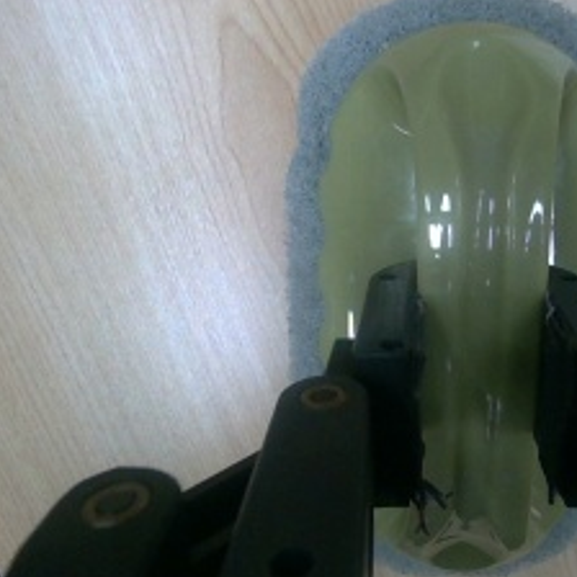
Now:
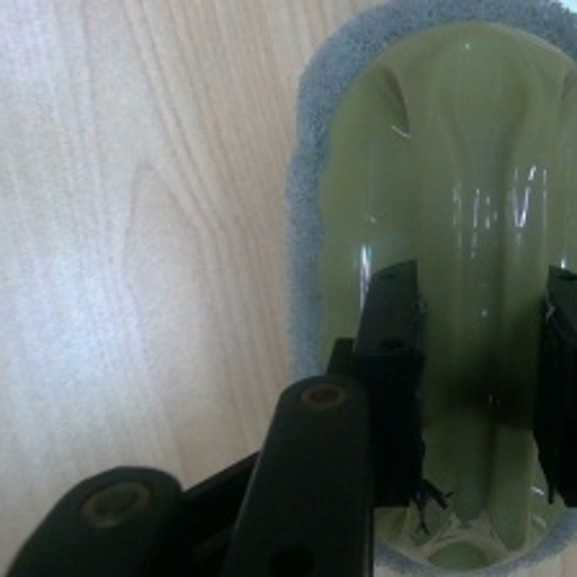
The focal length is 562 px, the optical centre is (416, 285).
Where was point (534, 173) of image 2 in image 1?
moved
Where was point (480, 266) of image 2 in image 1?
moved
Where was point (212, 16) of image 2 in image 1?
out of view
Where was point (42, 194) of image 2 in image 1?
[138, 64]
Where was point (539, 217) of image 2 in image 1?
moved
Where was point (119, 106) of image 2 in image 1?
out of view
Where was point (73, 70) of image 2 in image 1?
out of view
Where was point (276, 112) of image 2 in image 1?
out of view
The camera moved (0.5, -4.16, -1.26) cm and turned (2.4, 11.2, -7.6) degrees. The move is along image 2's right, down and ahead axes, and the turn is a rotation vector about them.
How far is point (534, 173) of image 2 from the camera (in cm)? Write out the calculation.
Match in image 1: it moved, so can't triangulate
Depth by eye ≈ 8.9 cm
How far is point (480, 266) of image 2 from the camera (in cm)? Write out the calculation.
Match in image 1: it moved, so can't triangulate
Depth by eye ≈ 8.8 cm
